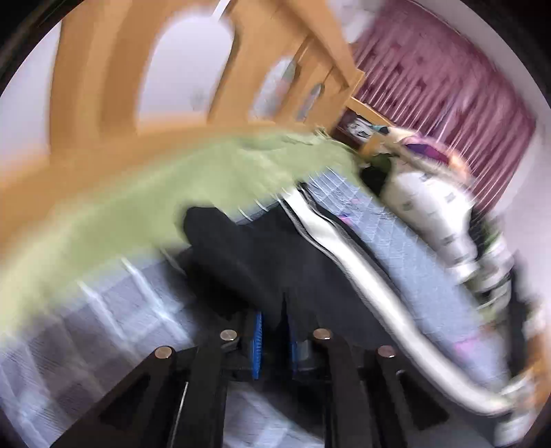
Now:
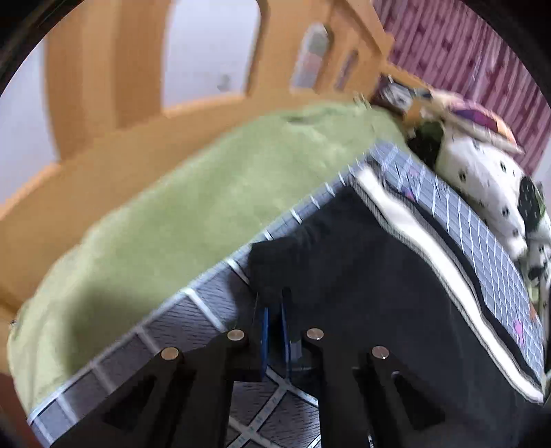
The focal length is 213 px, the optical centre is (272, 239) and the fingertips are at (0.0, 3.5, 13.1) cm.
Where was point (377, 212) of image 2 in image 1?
[300, 227]
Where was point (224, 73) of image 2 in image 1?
[198, 91]
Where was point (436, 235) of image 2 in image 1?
[362, 252]
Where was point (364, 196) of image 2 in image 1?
[291, 214]
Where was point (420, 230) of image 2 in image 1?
[344, 246]
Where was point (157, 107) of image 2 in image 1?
[131, 123]
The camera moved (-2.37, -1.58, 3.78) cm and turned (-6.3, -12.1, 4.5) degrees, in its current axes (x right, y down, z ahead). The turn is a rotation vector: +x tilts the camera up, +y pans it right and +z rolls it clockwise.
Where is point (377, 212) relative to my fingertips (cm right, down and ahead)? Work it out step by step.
Match in image 1: (300, 227)
Lens distortion: too large to triangulate
Estimated depth ≈ 19.7 cm
Right of the camera ≈ 10.7 cm
Down from the camera ≈ -2.8 cm
Offset = (right, down, depth) − fingertips = (10.7, -2.8, 19.7) − (0.0, 3.5, 13.1) = (10.7, -6.3, 6.6) cm
Is that point where the fingertips would close? no
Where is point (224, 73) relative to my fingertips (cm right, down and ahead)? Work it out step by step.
Match in image 1: (198, 91)
Lens distortion: too large to triangulate
Estimated depth ≈ 19.6 cm
Right of the camera ≈ -5.9 cm
Down from the camera ≈ -20.2 cm
Offset = (right, down, depth) − fingertips = (-5.9, -20.2, 19.6) − (0.0, 3.5, 13.1) = (-5.9, -23.7, 6.5) cm
Is that point where the fingertips would close? no
